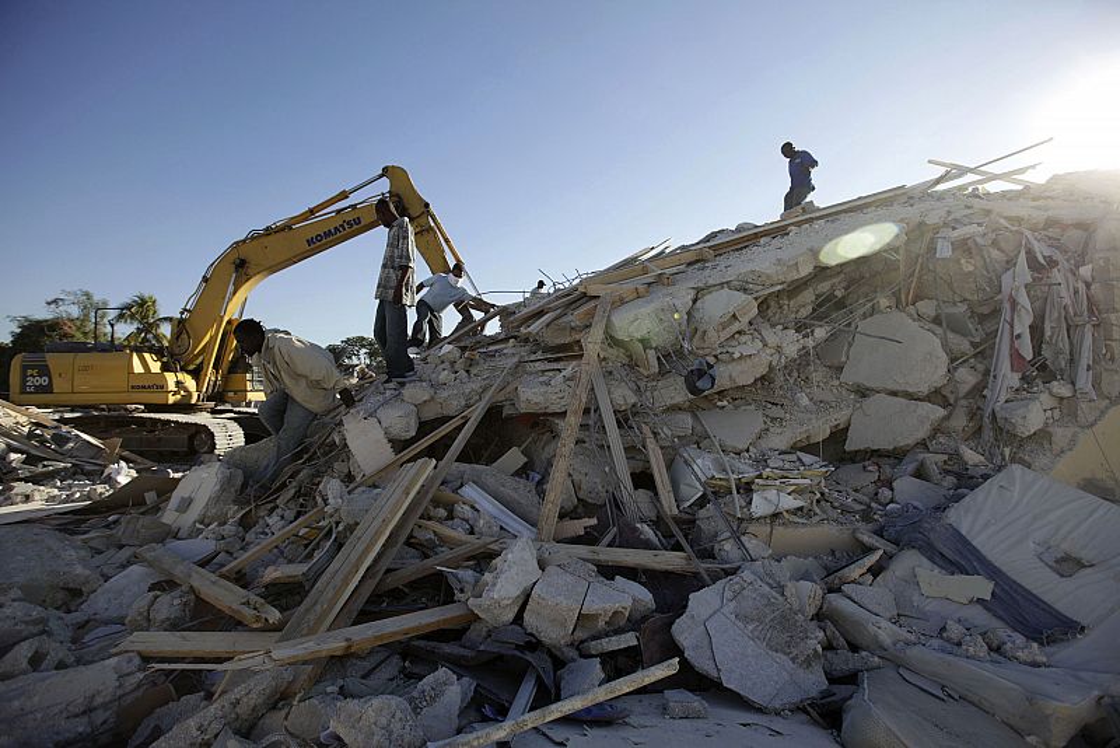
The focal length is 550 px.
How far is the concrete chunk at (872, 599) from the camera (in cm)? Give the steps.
Edges: (840, 587), (897, 612)
Actual span ≈ 38.4 cm
Apparent span = sqrt((897 - 840)^2 + (612 - 587)^2) = 62 px
Distance from the camera = focal length * actual span / apparent span = 550 * 38.4 / 62 = 340.6 cm
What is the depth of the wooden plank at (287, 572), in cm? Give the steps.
Edges: (261, 575), (307, 571)
Actual span ≈ 28.7 cm
Apparent span = sqrt((307 - 261)^2 + (575 - 571)^2) = 46 px
Distance from the camera = focal length * actual span / apparent span = 550 * 28.7 / 46 = 343.2 cm
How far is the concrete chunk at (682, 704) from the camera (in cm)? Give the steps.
Edges: (663, 705), (706, 705)
Actual span ≈ 19.9 cm
Apparent span = 706 - 663 = 43 px
Distance from the camera = focal length * actual span / apparent span = 550 * 19.9 / 43 = 254.5 cm
